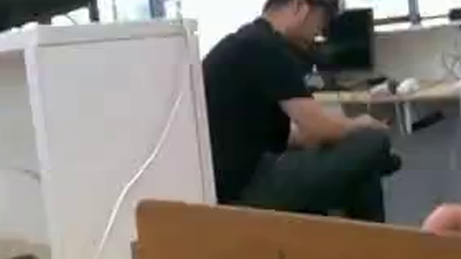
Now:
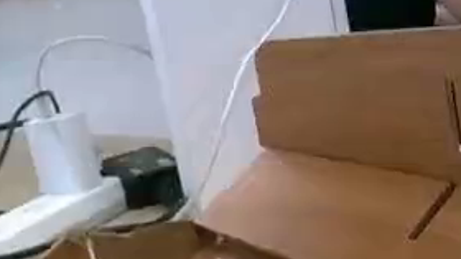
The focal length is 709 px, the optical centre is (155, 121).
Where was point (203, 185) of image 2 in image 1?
out of view
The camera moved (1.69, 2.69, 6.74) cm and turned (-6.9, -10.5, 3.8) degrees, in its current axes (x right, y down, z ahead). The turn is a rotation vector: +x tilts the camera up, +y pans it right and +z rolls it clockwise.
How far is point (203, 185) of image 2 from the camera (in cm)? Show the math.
Match in image 1: out of view, so can't triangulate
Depth by eye ≈ 51.0 cm
